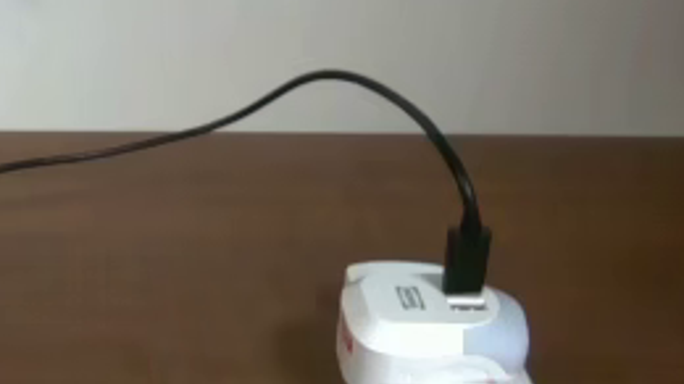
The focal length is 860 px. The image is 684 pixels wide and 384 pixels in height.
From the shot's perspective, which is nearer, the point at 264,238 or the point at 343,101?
the point at 264,238

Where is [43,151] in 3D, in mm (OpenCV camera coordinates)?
(-207, -29, 571)

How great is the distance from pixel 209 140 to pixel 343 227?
14.4 centimetres

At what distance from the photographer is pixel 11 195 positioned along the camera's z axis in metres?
0.51

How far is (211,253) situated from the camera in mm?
472

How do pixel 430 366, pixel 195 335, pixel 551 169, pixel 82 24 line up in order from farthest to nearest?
pixel 551 169 → pixel 82 24 → pixel 195 335 → pixel 430 366

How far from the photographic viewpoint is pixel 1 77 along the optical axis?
57.3 cm

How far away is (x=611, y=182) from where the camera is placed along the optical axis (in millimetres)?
602

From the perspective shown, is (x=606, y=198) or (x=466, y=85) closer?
(x=606, y=198)

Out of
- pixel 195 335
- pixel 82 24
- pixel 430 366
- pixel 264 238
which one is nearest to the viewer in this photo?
pixel 430 366

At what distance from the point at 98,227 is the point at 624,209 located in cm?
32.0

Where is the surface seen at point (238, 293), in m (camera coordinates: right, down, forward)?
(-0.054, 0.052, 0.440)

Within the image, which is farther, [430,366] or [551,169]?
[551,169]

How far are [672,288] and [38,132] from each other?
41.1cm

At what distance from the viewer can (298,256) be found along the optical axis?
47.9 centimetres

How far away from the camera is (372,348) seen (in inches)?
13.03

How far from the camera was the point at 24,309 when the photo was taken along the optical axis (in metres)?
0.41

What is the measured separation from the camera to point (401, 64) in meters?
0.62

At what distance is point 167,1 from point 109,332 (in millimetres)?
264

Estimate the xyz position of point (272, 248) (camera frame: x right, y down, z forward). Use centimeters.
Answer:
(-4.0, 3.2, 48.5)

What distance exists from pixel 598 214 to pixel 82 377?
335 millimetres

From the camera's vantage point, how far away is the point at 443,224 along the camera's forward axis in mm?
527

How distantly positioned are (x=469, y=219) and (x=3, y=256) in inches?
10.03
